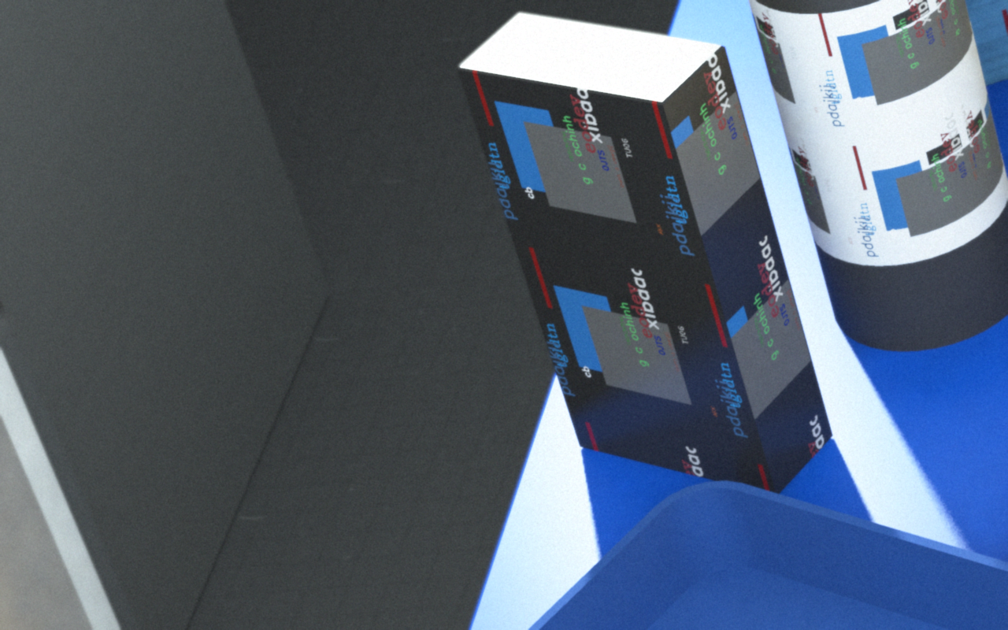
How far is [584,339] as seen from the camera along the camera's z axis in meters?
1.35

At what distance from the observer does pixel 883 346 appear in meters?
1.39

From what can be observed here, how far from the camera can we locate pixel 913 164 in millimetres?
1339

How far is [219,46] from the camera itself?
9.433 ft

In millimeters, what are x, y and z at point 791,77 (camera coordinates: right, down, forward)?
(104, -86, 1333)

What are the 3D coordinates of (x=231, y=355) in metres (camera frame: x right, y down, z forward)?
(-0.209, 0.031, 2.842)

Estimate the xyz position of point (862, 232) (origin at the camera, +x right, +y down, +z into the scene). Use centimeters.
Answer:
(13.2, -3.0, 135.9)

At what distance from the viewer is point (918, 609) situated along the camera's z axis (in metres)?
1.25

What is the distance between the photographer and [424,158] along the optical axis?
10.461 feet

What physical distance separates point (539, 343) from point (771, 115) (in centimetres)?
136.1

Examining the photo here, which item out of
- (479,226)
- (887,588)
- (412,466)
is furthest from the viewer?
(479,226)

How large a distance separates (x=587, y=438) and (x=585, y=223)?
11.1cm

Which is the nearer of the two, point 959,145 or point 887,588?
point 887,588

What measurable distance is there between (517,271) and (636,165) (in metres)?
1.73

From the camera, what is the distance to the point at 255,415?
113.19 inches

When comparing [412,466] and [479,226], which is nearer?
[412,466]

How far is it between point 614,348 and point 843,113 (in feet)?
0.39

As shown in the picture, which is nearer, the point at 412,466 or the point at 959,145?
the point at 959,145

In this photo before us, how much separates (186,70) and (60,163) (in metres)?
0.24

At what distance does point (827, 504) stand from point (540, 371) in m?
1.55

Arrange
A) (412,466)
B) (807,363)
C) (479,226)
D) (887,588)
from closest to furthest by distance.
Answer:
(887,588) → (807,363) → (412,466) → (479,226)

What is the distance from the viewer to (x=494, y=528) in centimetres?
272.2

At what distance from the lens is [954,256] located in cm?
136.3
